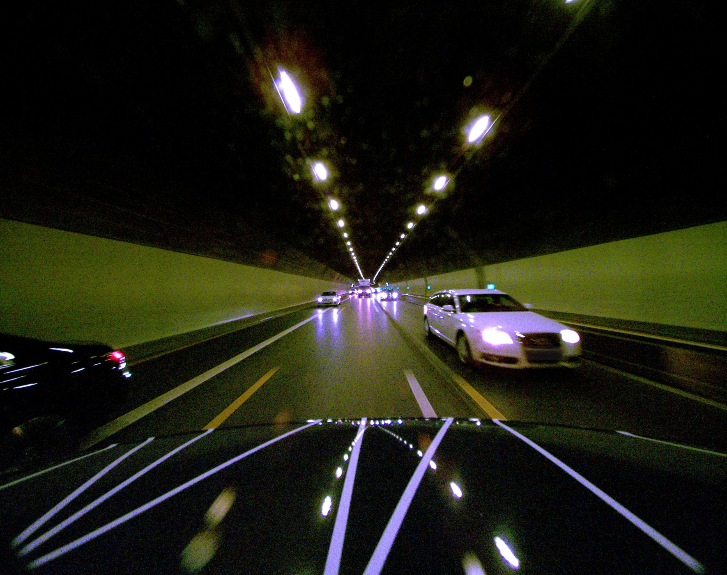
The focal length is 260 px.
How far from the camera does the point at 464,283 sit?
25411mm

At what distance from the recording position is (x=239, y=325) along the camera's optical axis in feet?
38.8

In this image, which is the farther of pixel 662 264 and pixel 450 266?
pixel 450 266

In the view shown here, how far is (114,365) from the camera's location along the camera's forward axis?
110 inches

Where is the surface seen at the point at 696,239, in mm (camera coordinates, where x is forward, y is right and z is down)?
(7415, 9632, -1479)

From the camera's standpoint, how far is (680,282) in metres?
7.94

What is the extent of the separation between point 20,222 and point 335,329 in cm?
842

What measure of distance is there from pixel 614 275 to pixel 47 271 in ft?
57.0

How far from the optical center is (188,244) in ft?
31.3

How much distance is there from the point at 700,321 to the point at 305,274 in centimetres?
2610

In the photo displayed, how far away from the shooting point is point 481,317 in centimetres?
630

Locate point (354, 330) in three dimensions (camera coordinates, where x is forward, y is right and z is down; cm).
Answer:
(1021, -42, 160)

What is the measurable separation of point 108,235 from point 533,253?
17958 mm

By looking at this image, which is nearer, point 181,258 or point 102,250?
point 102,250

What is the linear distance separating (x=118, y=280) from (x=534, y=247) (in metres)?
17.9

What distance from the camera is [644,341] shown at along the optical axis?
696 cm

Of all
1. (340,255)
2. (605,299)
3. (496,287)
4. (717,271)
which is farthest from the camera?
(340,255)

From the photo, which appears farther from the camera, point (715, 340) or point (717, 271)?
point (717, 271)

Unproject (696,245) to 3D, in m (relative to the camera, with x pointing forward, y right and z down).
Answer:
(7.44, 9.67, -1.31)

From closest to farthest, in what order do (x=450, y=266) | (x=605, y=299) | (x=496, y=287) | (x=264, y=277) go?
(x=605, y=299) → (x=264, y=277) → (x=496, y=287) → (x=450, y=266)

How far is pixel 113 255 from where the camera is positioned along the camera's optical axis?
6991 millimetres

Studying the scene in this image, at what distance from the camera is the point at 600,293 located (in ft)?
34.8

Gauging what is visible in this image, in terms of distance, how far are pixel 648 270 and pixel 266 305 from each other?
18.9m
